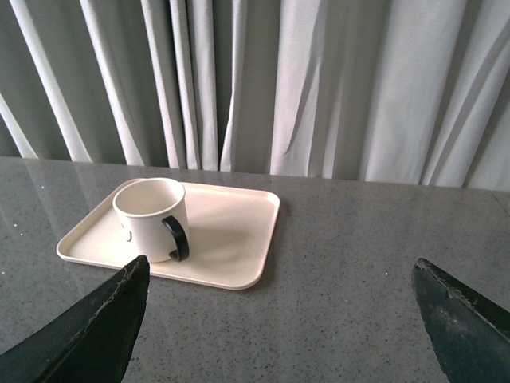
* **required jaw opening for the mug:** 8.1 centimeters
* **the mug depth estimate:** 45.7 centimeters
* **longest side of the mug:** 11.7 centimeters
